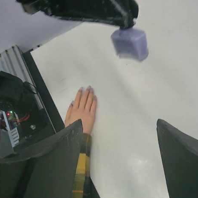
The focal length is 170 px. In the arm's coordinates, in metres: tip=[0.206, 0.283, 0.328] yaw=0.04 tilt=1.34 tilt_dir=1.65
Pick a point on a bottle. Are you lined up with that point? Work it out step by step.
Bottle: pixel (129, 42)
Where the gripper would land if lowered vertically: (137, 163)
Error right in the image ≈ 0.011 m (as if seen from straight overhead; perspective puts the point's pixel left of the landing spot)
Error up in the image ≈ 0.084 m
Image right, in the arm's axes = (cos(yaw), sin(yaw)) = (cos(0.04), sin(0.04)) = (0.999, 0.040)
Image up, in the arm's axes = (-sin(yaw), cos(yaw)) = (-0.040, 0.999)
Move = error right * image right + error up * image up = 0.011 * (0.999, 0.040) + 0.084 * (-0.040, 0.999) = (0.008, 0.084) m
Goal = tip + move = (0.206, 0.283) + (0.008, 0.084) = (0.214, 0.367) m
Length of the move = sqrt(0.008^2 + 0.084^2) = 0.084 m
Lined up (within 0.02 m)? 0.084 >= 0.02, so no
